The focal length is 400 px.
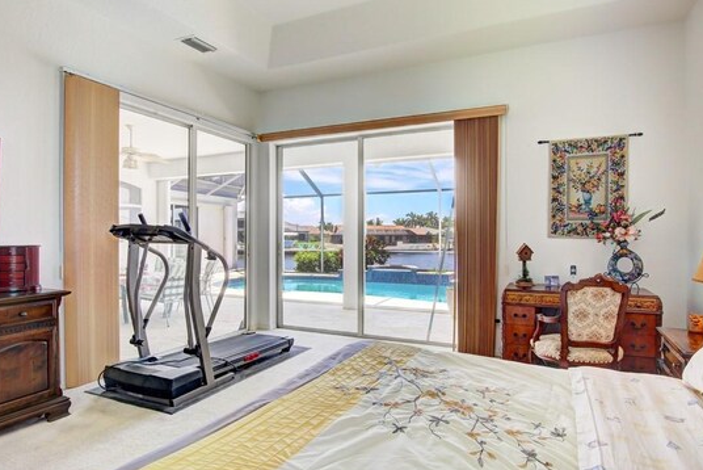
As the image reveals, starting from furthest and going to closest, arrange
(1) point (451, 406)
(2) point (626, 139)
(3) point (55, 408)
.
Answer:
(2) point (626, 139) > (3) point (55, 408) > (1) point (451, 406)

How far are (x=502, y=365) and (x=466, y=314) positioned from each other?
2308 millimetres

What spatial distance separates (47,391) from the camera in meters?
2.76

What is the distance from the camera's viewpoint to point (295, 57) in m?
4.41

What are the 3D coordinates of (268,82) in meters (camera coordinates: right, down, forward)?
(-1.04, -1.92, 5.02)

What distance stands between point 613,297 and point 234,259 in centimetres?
422

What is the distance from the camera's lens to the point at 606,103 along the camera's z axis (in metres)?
3.69

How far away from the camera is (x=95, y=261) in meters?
3.46

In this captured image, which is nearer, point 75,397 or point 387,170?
point 75,397

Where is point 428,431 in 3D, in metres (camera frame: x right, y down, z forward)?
(0.26, 0.65, 1.30)

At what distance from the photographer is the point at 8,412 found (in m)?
2.54

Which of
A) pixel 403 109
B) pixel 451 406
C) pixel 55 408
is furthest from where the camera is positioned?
pixel 403 109

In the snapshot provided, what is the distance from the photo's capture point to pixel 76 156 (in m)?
3.33

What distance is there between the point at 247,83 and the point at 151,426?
157 inches

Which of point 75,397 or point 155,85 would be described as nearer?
point 75,397

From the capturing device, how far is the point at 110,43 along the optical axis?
362cm

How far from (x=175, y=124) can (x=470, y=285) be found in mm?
3622

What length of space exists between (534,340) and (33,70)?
456 cm

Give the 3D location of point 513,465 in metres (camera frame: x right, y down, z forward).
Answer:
(0.46, 0.65, 1.10)

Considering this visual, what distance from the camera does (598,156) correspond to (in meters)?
3.71

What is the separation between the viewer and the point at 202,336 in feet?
10.4

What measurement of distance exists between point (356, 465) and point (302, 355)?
3.23m

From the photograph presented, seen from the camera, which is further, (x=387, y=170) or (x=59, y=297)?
(x=387, y=170)
